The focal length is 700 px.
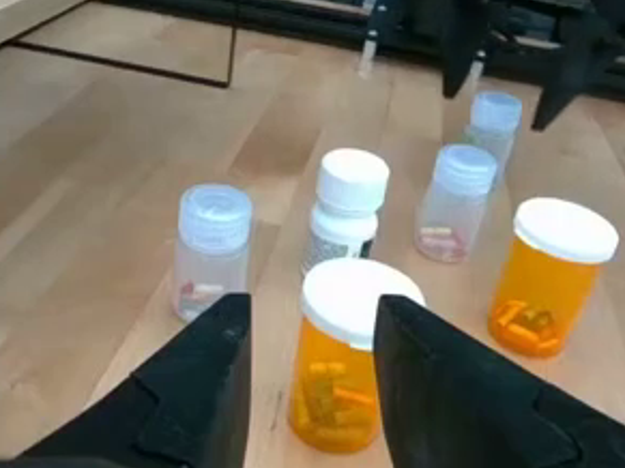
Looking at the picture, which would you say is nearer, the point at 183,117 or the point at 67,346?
the point at 67,346

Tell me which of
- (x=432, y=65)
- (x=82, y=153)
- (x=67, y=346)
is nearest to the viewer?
(x=67, y=346)

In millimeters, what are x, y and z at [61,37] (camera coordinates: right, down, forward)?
(-241, -188, 640)

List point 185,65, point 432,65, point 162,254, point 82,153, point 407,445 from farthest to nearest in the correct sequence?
point 432,65 → point 185,65 → point 82,153 → point 162,254 → point 407,445

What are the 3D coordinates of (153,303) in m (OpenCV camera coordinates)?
(-0.078, 0.034, 0.336)

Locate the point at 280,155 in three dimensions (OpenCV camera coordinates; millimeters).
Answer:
(-25, -57, 505)

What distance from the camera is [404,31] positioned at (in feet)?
2.365

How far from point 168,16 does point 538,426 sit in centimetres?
76.5

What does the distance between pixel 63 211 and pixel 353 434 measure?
0.217m

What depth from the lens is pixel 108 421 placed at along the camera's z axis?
6.5 cm

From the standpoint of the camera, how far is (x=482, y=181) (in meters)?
0.399

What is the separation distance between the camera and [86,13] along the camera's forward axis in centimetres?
72.3

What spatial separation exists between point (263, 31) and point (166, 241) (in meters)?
0.449

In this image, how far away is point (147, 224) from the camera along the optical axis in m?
0.394

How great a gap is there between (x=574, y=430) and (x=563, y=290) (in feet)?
0.917

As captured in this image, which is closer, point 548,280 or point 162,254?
point 548,280

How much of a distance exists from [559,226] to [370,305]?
125mm

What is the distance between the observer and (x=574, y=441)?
0.065m

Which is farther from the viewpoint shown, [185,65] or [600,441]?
[185,65]

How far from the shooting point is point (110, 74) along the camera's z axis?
0.589 metres

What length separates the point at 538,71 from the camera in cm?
76.0

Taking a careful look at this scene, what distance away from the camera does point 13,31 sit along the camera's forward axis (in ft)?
0.776

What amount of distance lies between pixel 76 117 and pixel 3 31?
0.278 metres
